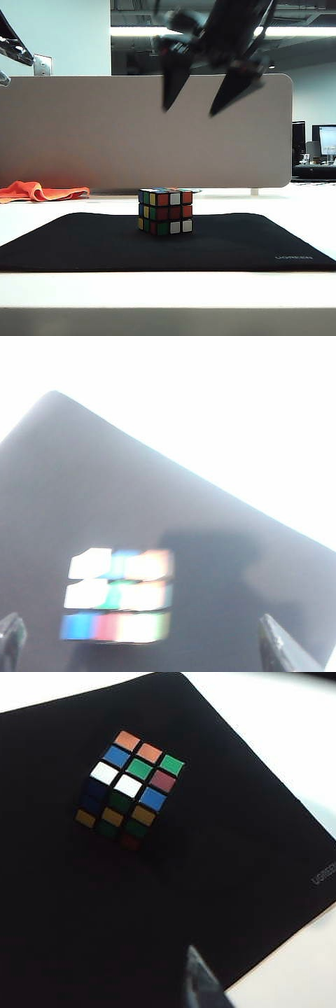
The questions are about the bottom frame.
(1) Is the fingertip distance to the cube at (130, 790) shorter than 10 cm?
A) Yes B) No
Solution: B)
